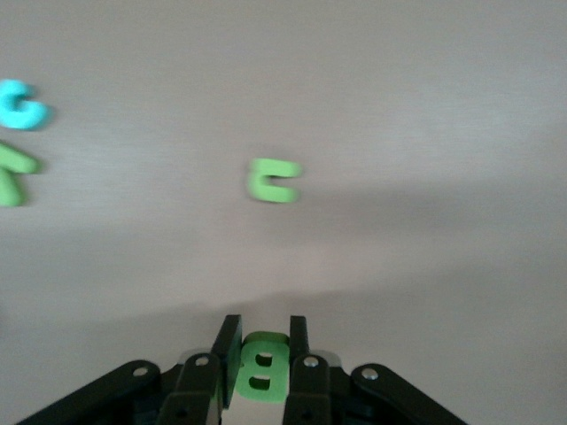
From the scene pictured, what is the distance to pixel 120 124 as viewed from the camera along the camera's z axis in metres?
0.193

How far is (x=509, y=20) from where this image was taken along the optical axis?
0.671ft

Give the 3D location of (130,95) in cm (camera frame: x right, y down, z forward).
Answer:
(-8.8, -6.8, 19.2)

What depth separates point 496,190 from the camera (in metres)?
0.212

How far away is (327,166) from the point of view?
20.3 cm

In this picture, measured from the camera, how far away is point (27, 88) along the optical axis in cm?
18.6

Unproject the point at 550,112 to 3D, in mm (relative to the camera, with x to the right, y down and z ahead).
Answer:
(163, -65, 210)

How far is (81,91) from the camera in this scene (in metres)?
0.190

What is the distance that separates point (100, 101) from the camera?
0.626 ft

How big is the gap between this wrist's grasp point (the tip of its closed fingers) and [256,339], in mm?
20

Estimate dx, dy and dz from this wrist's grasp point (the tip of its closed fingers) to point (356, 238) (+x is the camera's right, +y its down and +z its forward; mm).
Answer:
(53, -49, 44)

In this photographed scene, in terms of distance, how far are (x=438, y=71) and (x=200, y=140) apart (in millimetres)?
146

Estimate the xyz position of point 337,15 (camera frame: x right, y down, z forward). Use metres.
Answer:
(0.030, -0.116, 0.197)

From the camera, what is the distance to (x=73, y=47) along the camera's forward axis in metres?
0.188

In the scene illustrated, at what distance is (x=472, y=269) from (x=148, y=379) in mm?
194

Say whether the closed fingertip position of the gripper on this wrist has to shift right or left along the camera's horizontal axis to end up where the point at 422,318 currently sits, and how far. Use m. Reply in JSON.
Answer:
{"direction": "right", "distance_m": 0.096}

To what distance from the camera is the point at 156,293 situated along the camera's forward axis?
20.2cm

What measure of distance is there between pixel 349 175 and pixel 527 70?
127 mm

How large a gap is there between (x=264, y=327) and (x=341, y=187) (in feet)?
0.316

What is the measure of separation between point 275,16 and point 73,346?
8.87 inches

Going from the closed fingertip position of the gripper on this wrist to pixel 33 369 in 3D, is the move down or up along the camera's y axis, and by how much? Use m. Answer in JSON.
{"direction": "down", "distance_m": 0.028}
